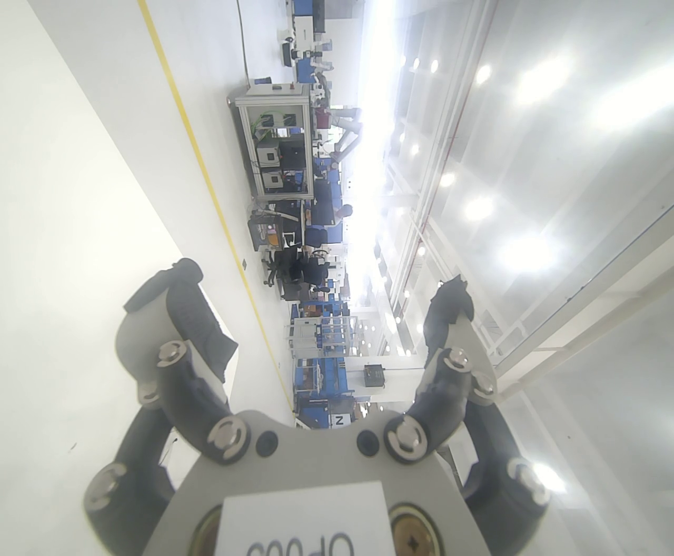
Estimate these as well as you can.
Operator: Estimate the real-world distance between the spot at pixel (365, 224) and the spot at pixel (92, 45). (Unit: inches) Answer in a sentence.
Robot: The actual distance between the spot at pixel (365, 224) and the spot at pixel (92, 45) is close to 267.6 inches.
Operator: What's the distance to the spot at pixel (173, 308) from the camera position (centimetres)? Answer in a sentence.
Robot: The spot at pixel (173, 308) has a depth from the camera of 8.6 centimetres.
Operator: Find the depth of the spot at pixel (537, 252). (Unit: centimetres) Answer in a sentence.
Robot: In this image, the depth of the spot at pixel (537, 252) is roughly 442.1 centimetres.
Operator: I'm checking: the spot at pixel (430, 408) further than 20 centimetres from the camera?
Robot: No.
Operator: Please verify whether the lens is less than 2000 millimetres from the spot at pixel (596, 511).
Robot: No.
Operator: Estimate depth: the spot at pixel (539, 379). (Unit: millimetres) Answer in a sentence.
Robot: The distance between the lens and the spot at pixel (539, 379) is 4611 millimetres.
